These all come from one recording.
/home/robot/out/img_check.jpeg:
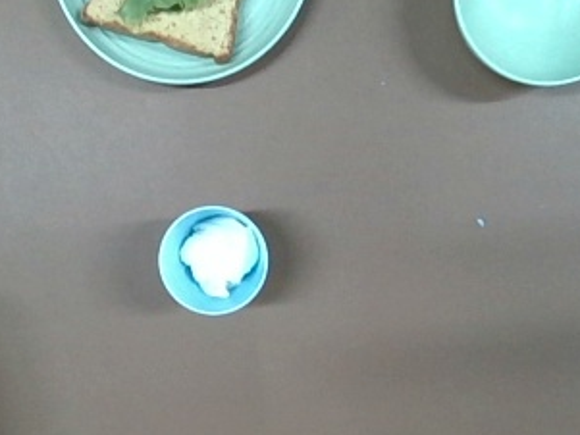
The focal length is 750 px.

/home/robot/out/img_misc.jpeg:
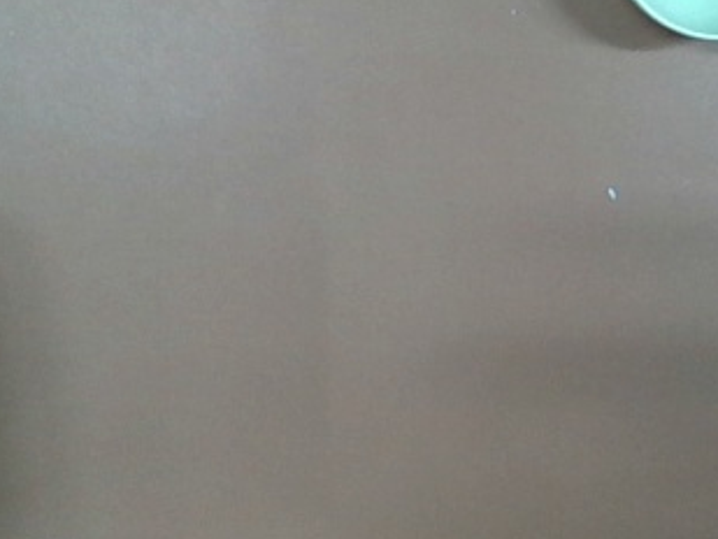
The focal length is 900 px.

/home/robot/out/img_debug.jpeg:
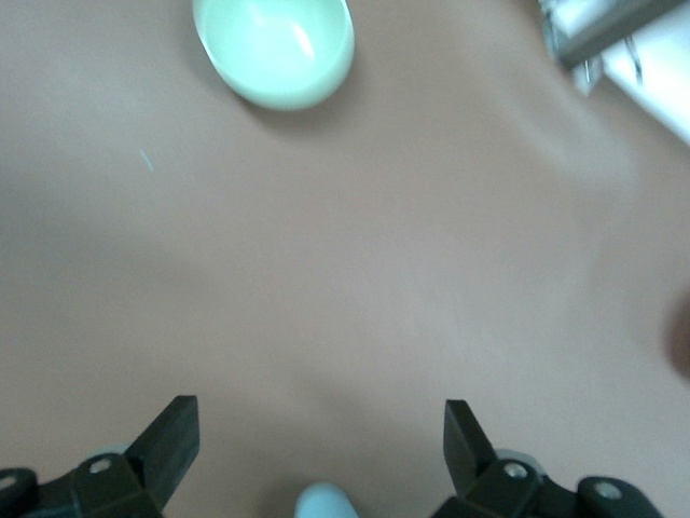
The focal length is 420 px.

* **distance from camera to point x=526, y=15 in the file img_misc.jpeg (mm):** 568
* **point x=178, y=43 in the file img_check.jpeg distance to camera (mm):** 572
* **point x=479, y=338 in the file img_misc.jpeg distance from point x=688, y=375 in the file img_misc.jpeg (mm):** 147
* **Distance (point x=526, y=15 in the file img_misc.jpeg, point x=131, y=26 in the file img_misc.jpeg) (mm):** 250
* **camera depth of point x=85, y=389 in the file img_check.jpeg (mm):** 607
